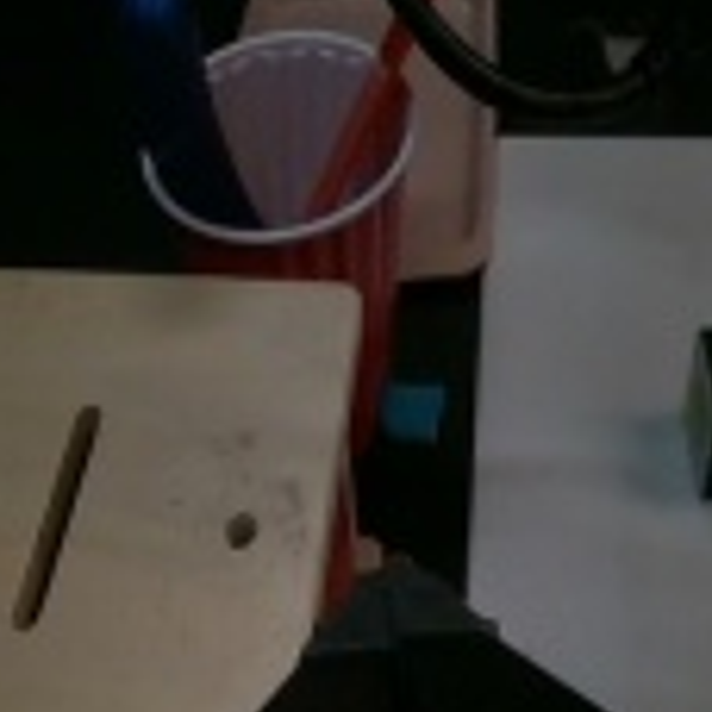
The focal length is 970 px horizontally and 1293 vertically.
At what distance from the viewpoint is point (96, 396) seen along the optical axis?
29.2cm

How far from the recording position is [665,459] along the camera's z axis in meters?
0.402

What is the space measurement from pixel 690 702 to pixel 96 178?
1.278 ft

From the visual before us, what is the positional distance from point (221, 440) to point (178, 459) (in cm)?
1.3

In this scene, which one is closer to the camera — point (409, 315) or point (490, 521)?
point (490, 521)

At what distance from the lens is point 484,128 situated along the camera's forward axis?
52.8 cm

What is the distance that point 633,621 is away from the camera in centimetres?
36.0

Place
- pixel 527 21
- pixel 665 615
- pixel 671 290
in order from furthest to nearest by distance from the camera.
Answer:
1. pixel 527 21
2. pixel 671 290
3. pixel 665 615

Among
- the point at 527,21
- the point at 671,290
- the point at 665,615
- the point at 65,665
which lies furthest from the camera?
the point at 527,21

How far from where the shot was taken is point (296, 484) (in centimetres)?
26.3

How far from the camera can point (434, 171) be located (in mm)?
522

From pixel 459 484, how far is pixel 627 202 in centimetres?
16.6

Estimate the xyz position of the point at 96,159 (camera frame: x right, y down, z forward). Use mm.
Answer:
(-151, -85, 572)

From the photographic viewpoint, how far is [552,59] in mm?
576

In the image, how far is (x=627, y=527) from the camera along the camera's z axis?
38.5cm

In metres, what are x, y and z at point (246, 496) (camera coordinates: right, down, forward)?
(-0.030, 0.029, 0.262)

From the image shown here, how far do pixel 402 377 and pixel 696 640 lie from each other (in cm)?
15.7

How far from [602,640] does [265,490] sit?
0.160 metres

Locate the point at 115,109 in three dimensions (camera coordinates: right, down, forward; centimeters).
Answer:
(-14.7, -11.2, 59.9)

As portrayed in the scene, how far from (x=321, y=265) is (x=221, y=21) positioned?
1.099 ft

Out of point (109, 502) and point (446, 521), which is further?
point (446, 521)

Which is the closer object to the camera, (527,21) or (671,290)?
(671,290)

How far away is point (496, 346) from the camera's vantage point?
44.9cm
